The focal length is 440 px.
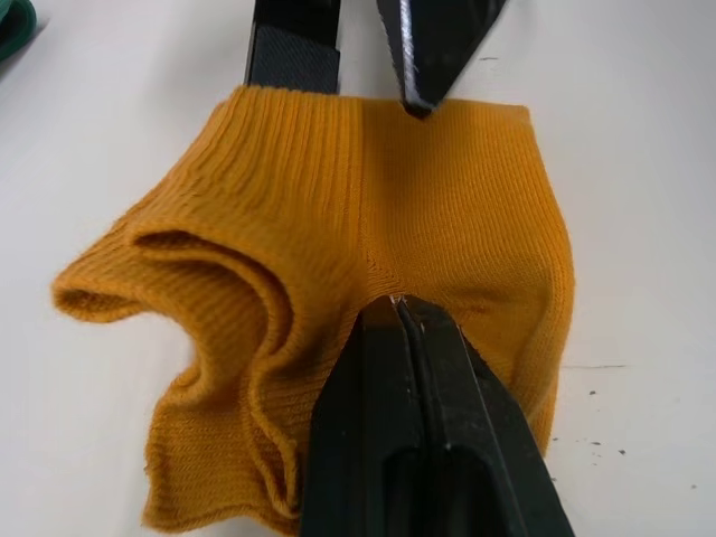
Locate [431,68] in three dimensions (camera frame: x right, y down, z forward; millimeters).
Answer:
(12, -31, 70)

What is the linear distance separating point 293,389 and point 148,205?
39 mm

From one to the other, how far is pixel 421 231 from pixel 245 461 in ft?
0.20

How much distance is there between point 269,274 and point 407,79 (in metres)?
0.04

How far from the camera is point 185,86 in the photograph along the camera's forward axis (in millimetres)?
156

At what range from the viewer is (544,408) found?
0.286 feet

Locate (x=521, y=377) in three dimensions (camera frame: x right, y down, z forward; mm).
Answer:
(32, 22, 87)

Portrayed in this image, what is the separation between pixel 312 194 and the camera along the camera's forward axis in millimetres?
95

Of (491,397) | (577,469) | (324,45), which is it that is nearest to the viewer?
(491,397)

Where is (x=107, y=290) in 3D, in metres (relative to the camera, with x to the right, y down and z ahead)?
(-0.035, 0.003, 0.062)

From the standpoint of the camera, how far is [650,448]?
0.08m

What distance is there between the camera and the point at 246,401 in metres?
0.07

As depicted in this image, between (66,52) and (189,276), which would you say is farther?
(66,52)

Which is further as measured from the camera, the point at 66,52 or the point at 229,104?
the point at 66,52

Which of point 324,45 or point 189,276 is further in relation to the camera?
point 324,45

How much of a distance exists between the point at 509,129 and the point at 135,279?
88mm

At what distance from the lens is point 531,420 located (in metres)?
0.09

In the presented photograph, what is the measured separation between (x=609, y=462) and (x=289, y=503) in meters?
0.06

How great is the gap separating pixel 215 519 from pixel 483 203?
8.2 cm

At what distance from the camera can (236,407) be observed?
0.07 m

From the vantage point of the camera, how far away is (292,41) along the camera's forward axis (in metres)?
0.14

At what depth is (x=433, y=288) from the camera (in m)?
0.10

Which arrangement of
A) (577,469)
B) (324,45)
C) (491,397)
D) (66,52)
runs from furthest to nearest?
1. (66,52)
2. (324,45)
3. (577,469)
4. (491,397)
